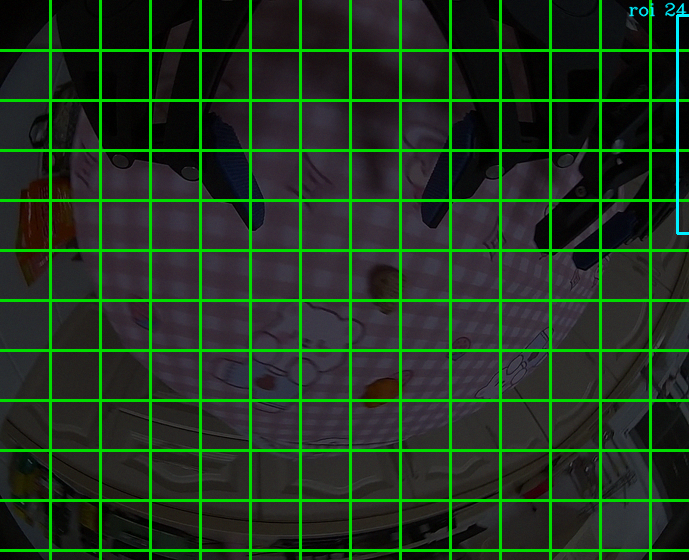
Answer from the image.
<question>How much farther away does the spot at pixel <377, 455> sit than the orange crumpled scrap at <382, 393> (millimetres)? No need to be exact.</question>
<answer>414 millimeters.</answer>
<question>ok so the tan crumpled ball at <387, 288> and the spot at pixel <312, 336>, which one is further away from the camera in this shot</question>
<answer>The spot at pixel <312, 336>.</answer>
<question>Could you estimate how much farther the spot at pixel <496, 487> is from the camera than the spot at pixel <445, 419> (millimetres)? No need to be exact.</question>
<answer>275 millimeters.</answer>
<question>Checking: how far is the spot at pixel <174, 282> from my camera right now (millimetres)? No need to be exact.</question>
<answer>154 millimeters.</answer>
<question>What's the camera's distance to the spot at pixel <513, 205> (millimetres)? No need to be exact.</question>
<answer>165 millimeters.</answer>
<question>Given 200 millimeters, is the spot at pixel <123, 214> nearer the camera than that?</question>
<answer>Yes.</answer>
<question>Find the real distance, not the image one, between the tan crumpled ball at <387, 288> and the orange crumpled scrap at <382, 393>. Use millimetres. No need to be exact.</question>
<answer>120 millimeters.</answer>
